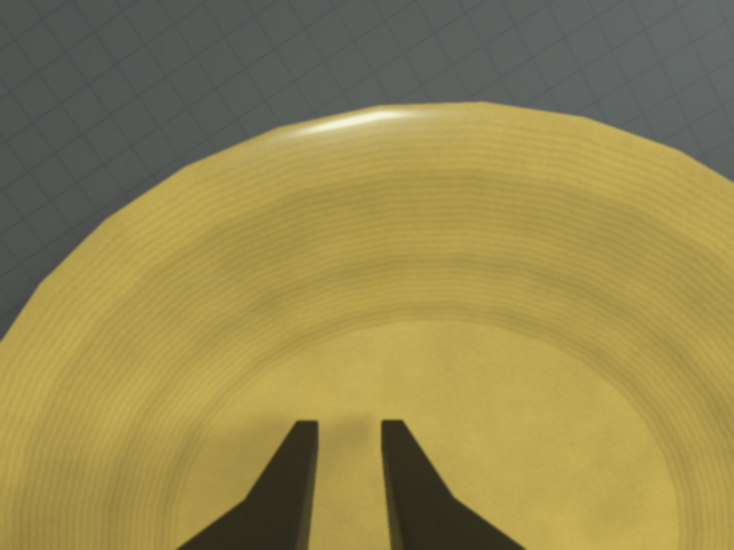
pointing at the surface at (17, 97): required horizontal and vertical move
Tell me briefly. Approximately 82 millimetres to the left and 85 millimetres up.
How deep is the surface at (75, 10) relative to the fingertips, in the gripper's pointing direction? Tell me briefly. Close to 10 millimetres.
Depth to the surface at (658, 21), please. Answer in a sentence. Its depth is about 131 millimetres.
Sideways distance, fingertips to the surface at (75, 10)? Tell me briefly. Best guess: 65 millimetres to the left.
